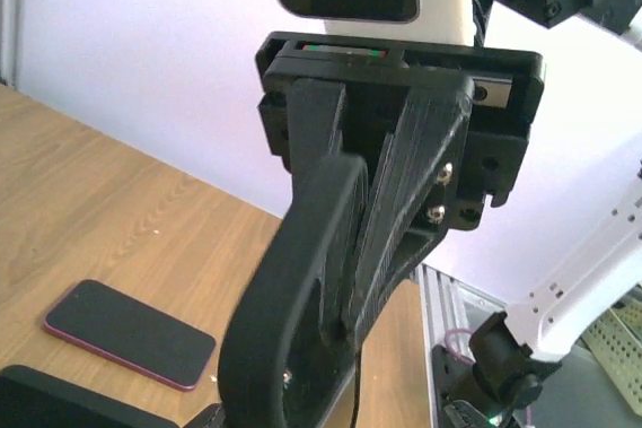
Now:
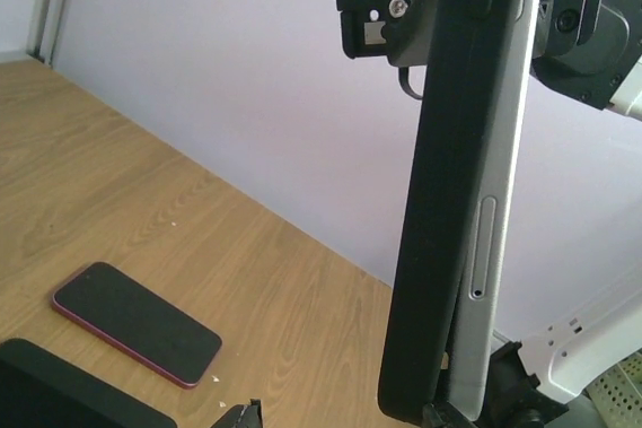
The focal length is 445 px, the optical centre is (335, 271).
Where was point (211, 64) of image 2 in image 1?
[174, 66]
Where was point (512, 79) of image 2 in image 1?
moved
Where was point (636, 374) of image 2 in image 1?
[635, 320]
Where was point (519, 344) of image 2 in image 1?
[504, 314]
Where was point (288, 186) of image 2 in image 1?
[267, 178]
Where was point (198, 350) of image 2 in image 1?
[192, 353]
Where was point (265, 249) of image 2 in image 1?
[251, 244]
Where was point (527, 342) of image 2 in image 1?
[511, 311]
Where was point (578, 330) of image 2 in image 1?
[559, 294]
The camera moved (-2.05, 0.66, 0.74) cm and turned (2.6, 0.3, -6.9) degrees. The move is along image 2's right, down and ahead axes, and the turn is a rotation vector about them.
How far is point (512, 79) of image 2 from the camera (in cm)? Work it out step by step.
In image 1: it moved, so can't triangulate
Depth ≈ 9.9 cm
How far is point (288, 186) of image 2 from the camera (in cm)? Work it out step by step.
In image 1: (267, 178)
Lens distortion: small
With the camera's turn undone = (267, 178) rotated by (-2.6, -0.3, 6.9) degrees = (276, 191)
Shift in x = 276 - 288 = -12 px
Pixels from centre = 276 - 335 = -59 px
Depth = (focal length · move right - pixels from centre · move ahead) / shift = (445 · (-2.05) - (-59) · 0.74) / (-12) = (-912.25 - (-43.66)) / (-12) = -868.59 / (-12) = 72.4 cm
